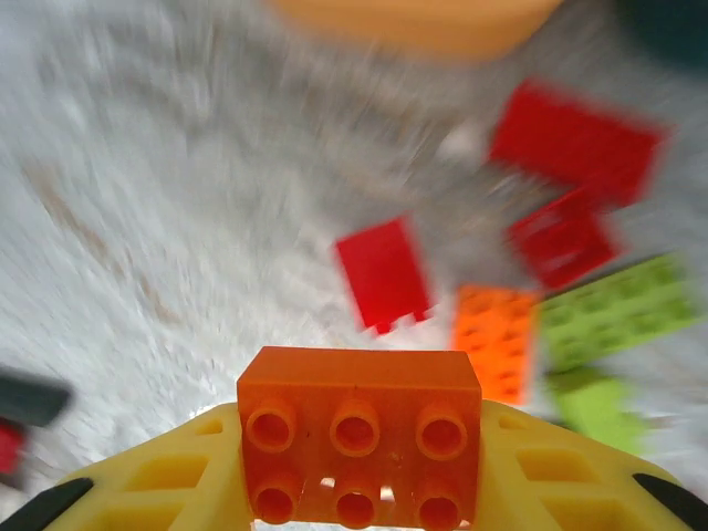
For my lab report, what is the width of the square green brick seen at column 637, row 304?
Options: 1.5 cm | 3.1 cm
3.1 cm
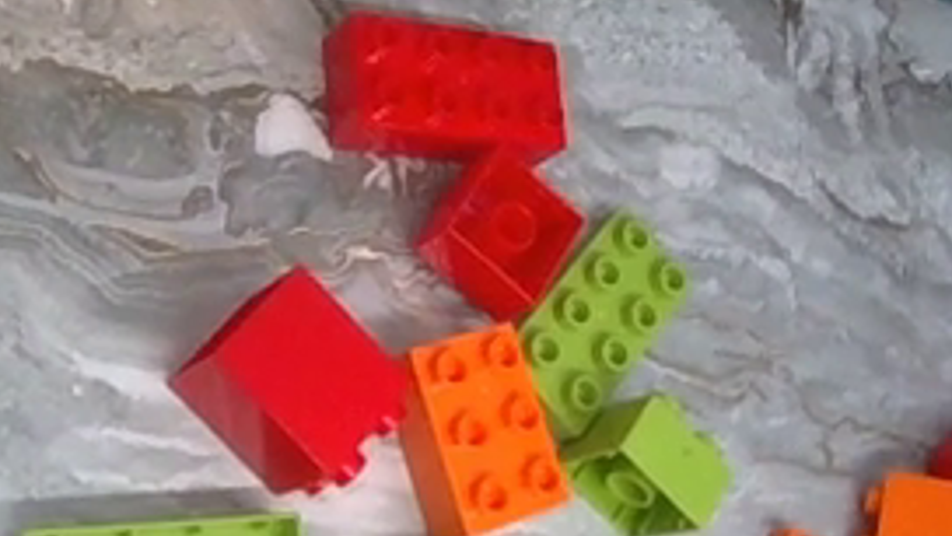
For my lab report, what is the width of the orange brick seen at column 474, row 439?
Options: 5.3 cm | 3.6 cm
3.6 cm
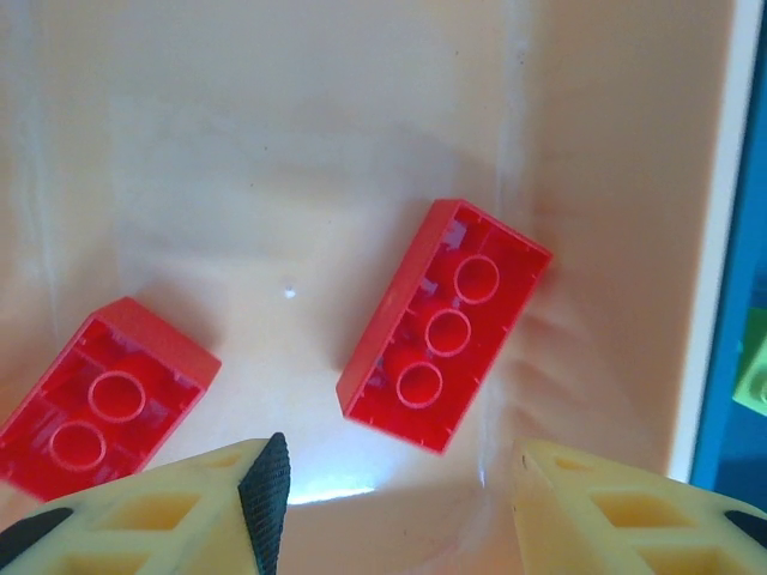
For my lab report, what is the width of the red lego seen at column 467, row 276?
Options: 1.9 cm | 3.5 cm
3.5 cm
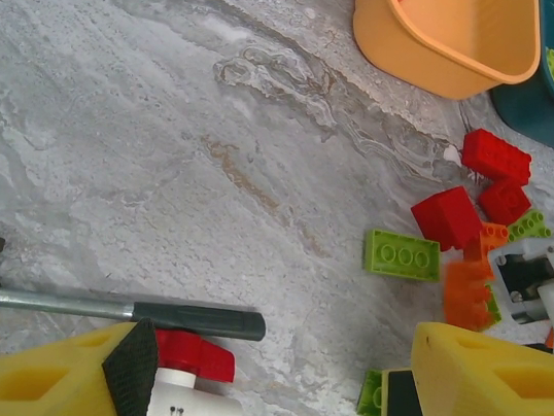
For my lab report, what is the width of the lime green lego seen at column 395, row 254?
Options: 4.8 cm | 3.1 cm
3.1 cm
